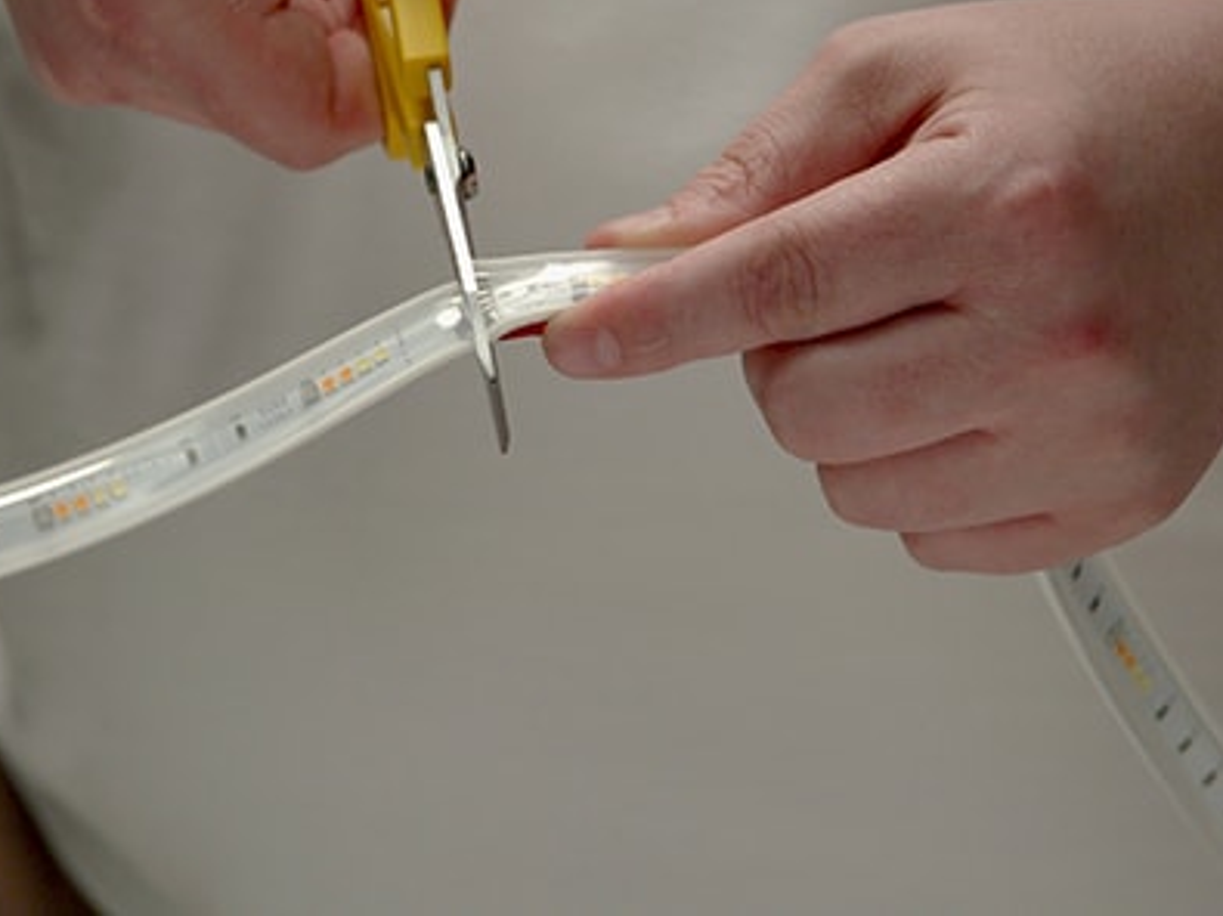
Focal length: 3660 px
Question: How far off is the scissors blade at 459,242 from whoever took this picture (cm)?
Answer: About 79.6 centimeters.

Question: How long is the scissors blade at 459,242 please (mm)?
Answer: About 85 millimeters.

